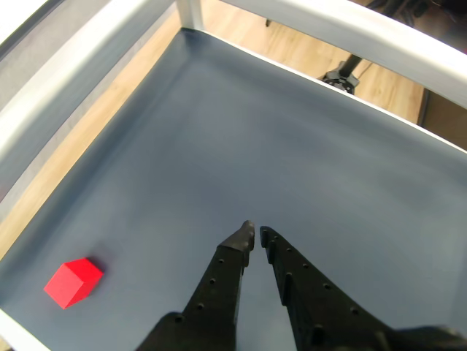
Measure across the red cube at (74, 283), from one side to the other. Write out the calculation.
Real span ≈ 4.2 cm
Opposite edges: (58, 269), (88, 295)
Span in the image = √((88 - 58)² + (295 - 269)²) = 40 px
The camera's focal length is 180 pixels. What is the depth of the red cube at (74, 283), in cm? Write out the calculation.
Distance from the camera = focal length · real span / span in the image = 180 · 4.2 / 40 = 18.9 cm
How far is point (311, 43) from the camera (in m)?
1.168
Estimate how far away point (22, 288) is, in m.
0.195
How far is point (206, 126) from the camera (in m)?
0.247
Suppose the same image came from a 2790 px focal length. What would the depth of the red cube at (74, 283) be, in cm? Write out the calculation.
Distance from the camera = focal length · real span / span in the image = 2790 · 4.2 / 40 = 292.9 cm
